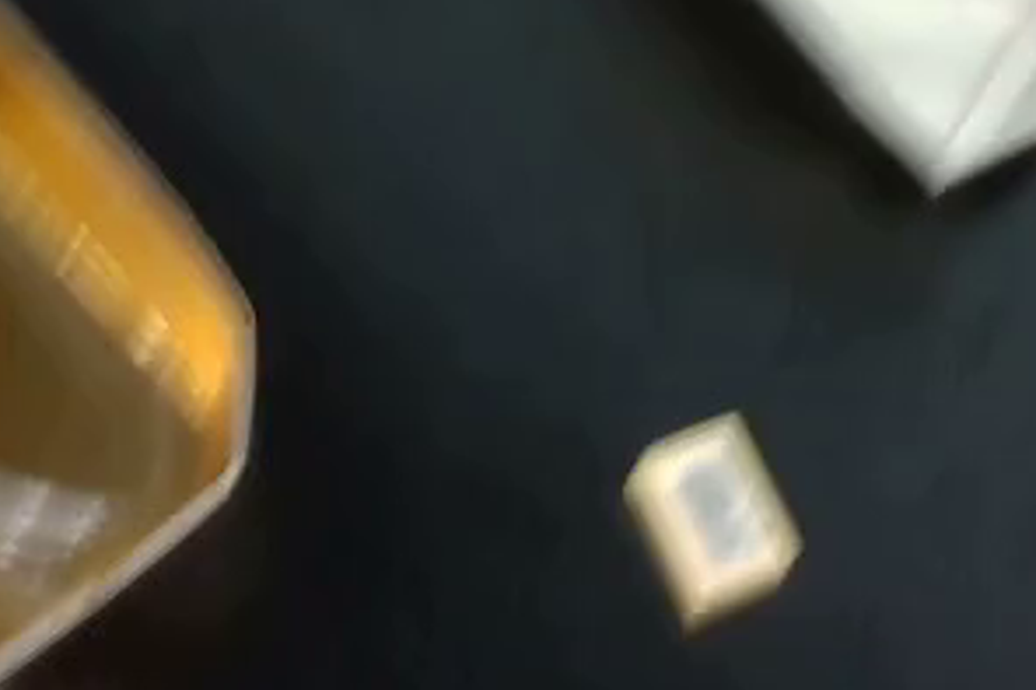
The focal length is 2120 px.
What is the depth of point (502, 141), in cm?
49.0
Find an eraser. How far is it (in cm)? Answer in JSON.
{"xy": [715, 513], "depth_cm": 45.5}
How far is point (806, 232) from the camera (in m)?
0.493
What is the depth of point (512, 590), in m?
0.440
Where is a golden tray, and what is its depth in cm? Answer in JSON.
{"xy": [75, 397], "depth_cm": 43.1}
